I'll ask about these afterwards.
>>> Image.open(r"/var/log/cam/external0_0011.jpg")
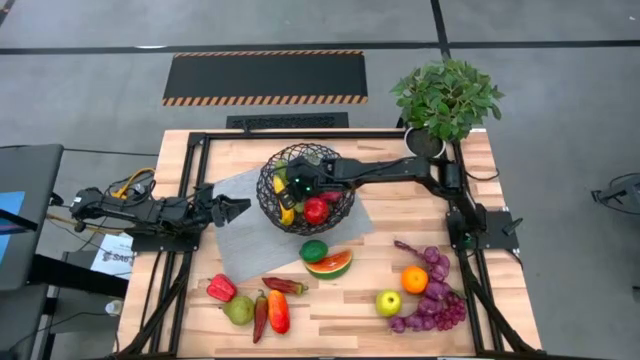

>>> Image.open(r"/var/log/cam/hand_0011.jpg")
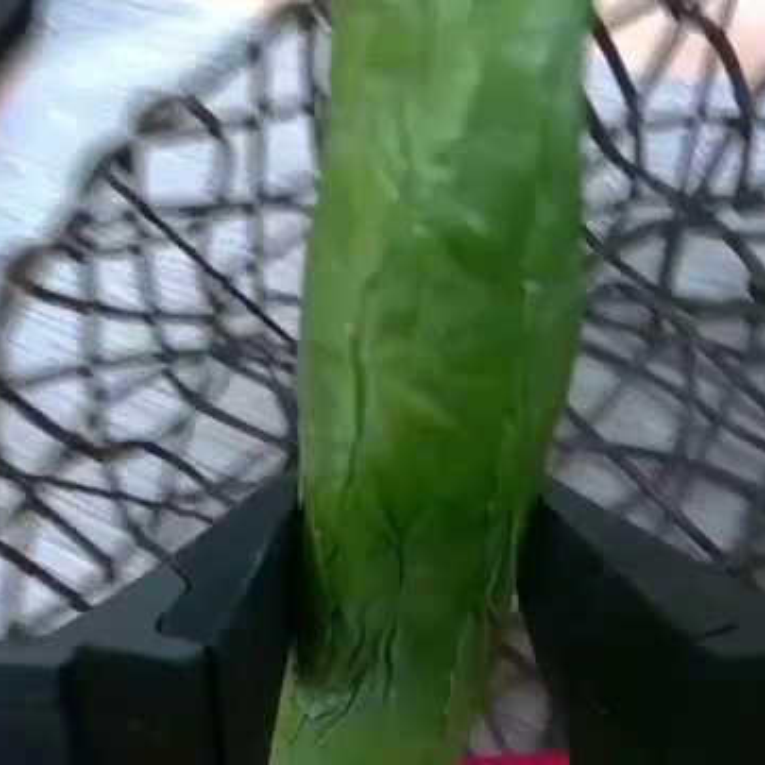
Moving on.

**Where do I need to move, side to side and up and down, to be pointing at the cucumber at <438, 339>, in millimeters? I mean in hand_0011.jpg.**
right: 1, up: 34

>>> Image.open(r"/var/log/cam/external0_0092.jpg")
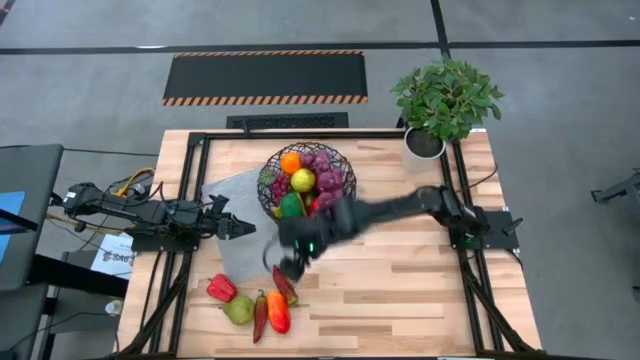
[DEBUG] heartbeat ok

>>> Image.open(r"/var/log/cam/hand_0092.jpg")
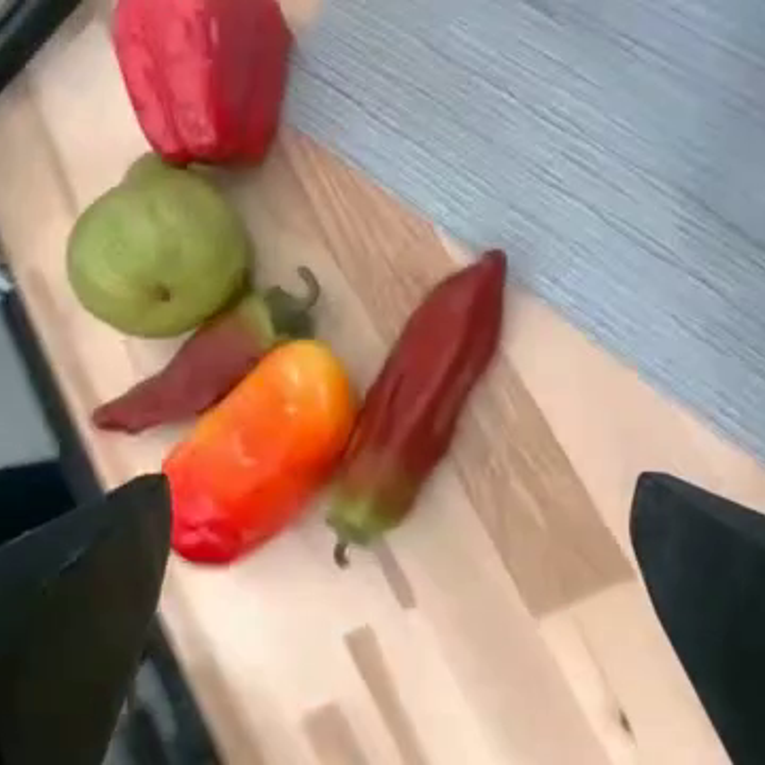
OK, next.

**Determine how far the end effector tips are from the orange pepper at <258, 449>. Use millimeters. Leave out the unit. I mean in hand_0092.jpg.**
186

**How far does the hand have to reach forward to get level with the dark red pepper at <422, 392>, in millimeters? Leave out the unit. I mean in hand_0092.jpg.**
163

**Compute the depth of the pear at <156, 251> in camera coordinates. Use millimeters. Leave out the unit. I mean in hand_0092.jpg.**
307

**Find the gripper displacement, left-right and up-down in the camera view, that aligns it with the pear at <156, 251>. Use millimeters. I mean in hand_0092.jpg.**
left: 90, up: 3

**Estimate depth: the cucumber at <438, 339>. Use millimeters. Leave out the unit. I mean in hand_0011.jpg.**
75

